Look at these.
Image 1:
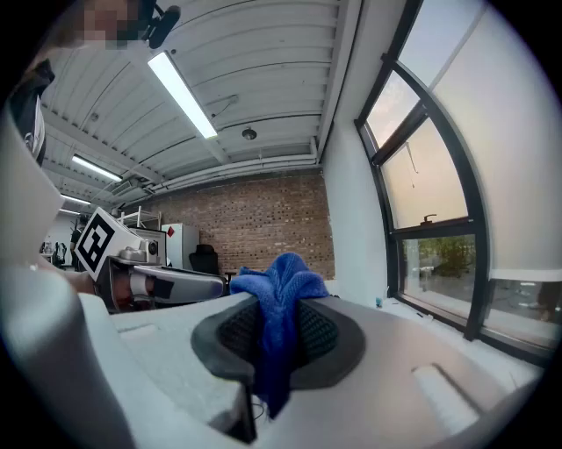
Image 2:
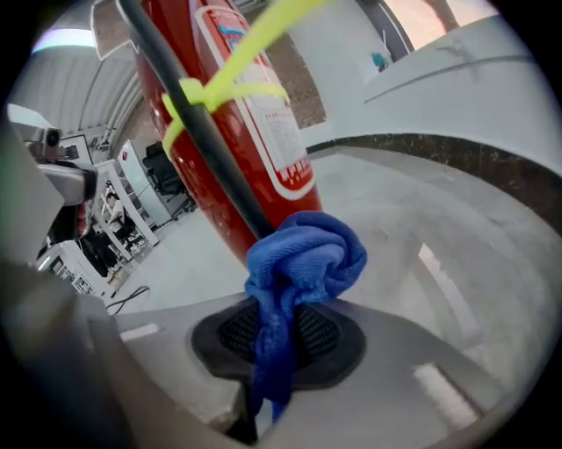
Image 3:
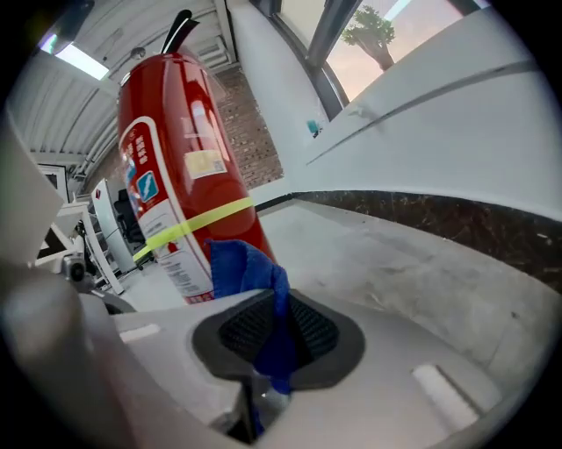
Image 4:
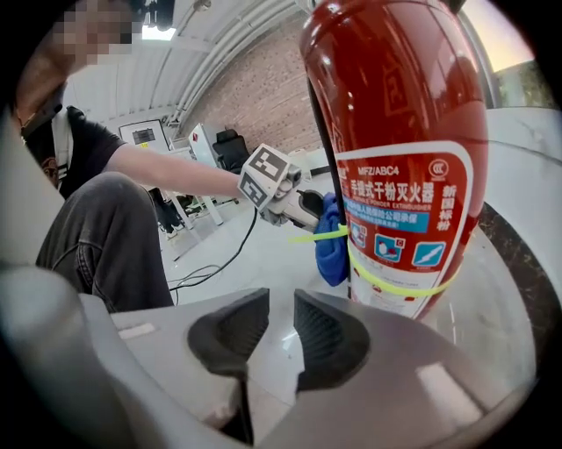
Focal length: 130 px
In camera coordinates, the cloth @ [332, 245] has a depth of 0.2 m.
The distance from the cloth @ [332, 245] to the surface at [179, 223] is 2.4 m.
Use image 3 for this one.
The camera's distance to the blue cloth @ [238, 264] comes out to 0.1 m.
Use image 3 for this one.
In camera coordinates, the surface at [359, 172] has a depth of 0.4 m.
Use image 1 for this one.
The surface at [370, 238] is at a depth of 1.2 m.
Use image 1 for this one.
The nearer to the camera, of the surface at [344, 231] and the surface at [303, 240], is the surface at [344, 231].
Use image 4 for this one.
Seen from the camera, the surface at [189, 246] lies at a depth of 1.0 m.
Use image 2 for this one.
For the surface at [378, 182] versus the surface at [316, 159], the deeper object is the surface at [316, 159].
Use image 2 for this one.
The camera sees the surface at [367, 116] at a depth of 0.6 m.
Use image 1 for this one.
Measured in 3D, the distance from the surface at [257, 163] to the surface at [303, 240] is 1.6 m.
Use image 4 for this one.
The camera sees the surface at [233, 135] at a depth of 1.8 m.
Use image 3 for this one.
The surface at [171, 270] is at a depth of 0.1 m.
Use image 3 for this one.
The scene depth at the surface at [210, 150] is 0.1 m.
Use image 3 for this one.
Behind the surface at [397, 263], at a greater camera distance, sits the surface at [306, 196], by 1.0 m.
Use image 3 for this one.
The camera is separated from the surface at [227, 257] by 0.1 m.
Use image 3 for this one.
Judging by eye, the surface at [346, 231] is 0.4 m from the camera.
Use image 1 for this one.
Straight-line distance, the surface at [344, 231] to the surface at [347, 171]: 0.8 m.
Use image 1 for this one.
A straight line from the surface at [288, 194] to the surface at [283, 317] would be 2.5 m long.
